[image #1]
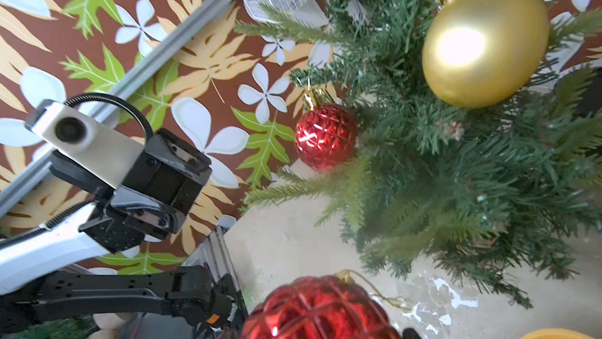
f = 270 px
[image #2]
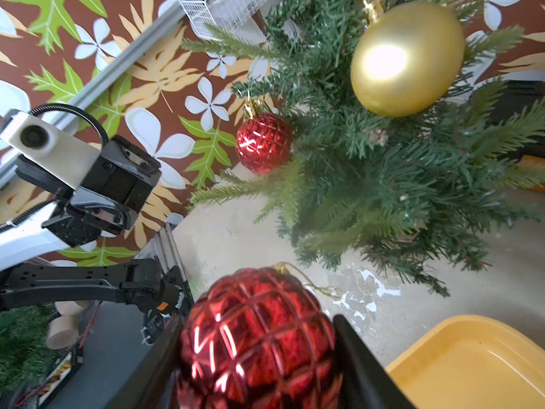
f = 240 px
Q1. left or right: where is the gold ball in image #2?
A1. right

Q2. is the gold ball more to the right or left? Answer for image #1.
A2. right

